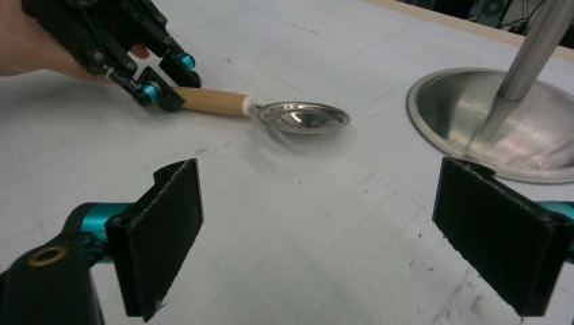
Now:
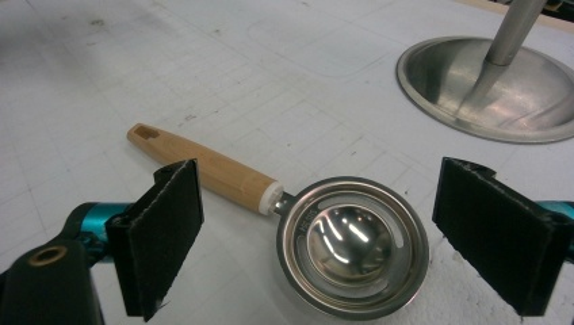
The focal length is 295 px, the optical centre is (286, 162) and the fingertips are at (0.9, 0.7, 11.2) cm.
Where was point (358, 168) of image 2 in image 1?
[370, 208]
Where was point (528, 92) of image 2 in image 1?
[542, 129]
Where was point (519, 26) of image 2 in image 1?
[534, 60]
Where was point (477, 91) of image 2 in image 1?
[488, 127]
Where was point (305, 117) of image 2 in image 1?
[315, 152]
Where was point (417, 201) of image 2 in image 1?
[432, 244]
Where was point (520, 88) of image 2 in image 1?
[533, 125]
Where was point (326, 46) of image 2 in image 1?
[336, 77]
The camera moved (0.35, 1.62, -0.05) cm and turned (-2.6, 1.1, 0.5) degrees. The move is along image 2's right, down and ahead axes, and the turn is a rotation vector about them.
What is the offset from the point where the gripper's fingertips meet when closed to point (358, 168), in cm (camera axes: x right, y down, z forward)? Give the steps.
In image 1: (370, 208)
Lens distortion: small
Without the rotation = (370, 208) rotated by (2.6, -1.1, -0.5) degrees = (364, 193)
Disparity in y = 193 − 168 = 25 px
Pixels from centre = 193 − 162 = 31 px
Depth = (focal length × move down − pixels from centre × move ahead) / disparity = (295 × 1.62 − 31 × (-0.05)) / 25 = (477.9 − (-1.55)) / 25 = 479.45 / 25 = 19.2 cm
Right of the camera = (x − centre x) × depth / focal length = (358 − 286) × 19.2 / 295 = 4.7 cm
Down from the camera = (y − centre y) × depth / focal length = (168 − 162) × 19.2 / 295 = 0.4 cm
Offset = (right, down, depth) − fingertips = (4.7, 0.4, 19.2) − (0.9, 0.7, 11.2) = (3.8, -0.3, 8.0) cm
Would the fingertips close on that exact spot? no
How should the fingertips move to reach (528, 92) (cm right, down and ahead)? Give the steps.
In image 1: (542, 129)
Lens distortion: small
Without the rotation = (542, 129) rotated by (2.6, -1.1, -0.5) degrees = (533, 114)
Disparity in y = 114 − 92 = 22 px
Pixels from centre = 114 − 162 = -48 px
Depth = (focal length × move down − pixels from centre × move ahead) / disparity = (295 × 1.62 − (-48) × (-0.05)) / 22 = (477.9 − 2.4) / 22 = 475.5 / 22 = 21.6 cm
Right of the camera ≈ 17.9 cm
Down from the camera ≈ -5.1 cm
Offset = (right, down, depth) − fingertips = (17.9, -5.1, 21.6) − (0.9, 0.7, 11.2) = (17.0, -5.8, 10.4) cm
Would the fingertips close on that exact spot? no
